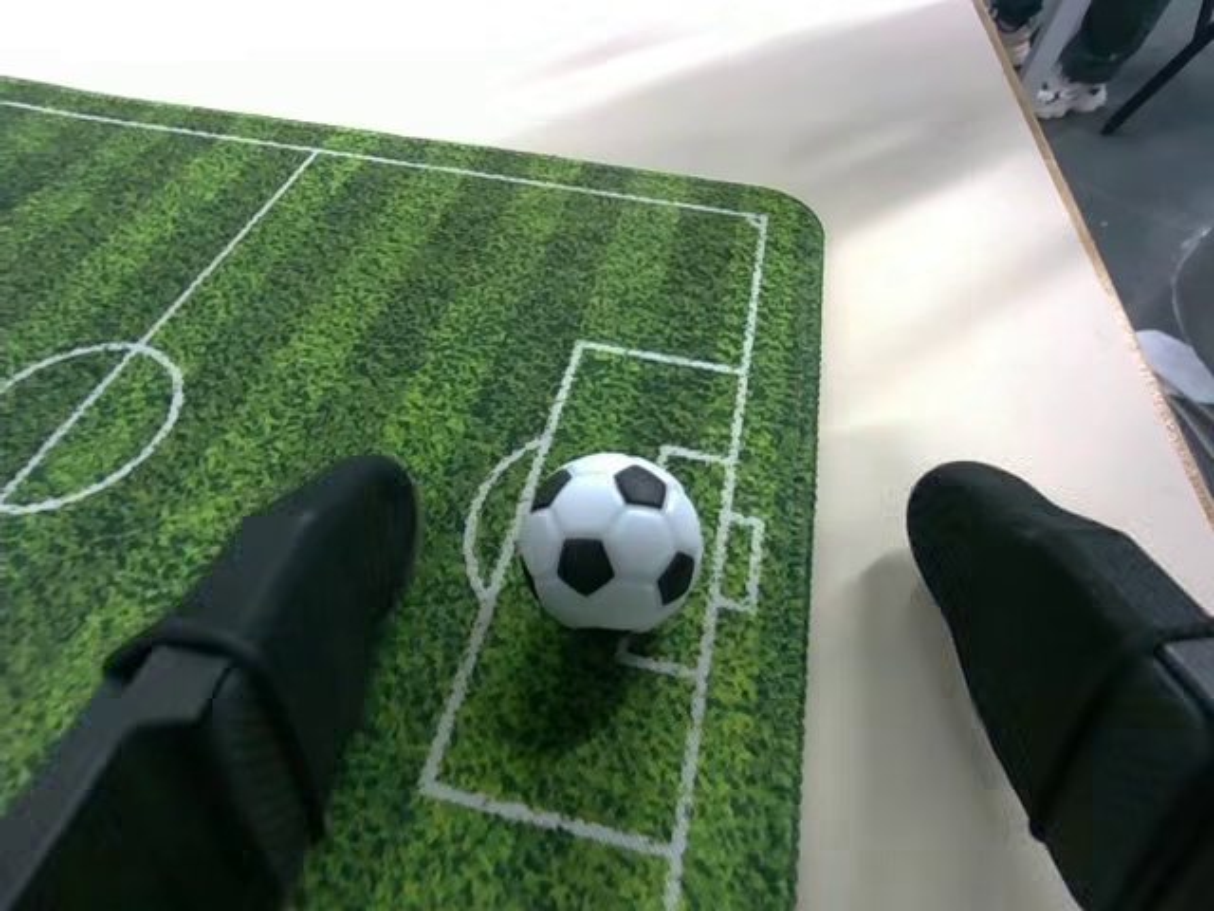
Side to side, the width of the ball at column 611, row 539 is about two centimetres.
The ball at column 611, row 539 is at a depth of eight centimetres.
